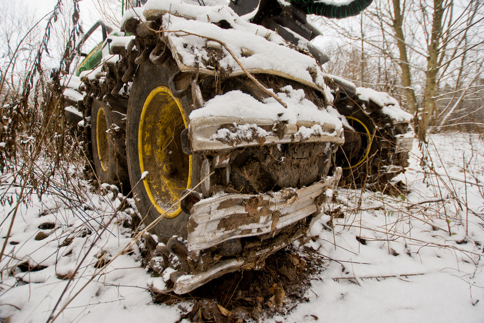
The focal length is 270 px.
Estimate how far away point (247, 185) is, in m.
1.076
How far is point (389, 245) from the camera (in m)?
1.626
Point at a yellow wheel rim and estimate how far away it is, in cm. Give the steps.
Location: (163, 151)
Opposite edges: (159, 87), (168, 217)
Size in the image = sqrt((168 - 159)^2 + (217 - 87)^2) = 130 px
Real size: about 71.6 cm
Distance = focal length * real size / size in the image = 270 * 71.6 / 130 = 148.7 cm
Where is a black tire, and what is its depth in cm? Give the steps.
Location: (158, 149)
Opposite edges: (148, 60), (165, 242)
Size in the image = sqrt((165 - 148)^2 + (242 - 60)^2) = 183 px
Real size: about 97.7 cm
Distance = focal length * real size / size in the image = 270 * 97.7 / 183 = 144.1 cm
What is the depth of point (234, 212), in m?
0.982
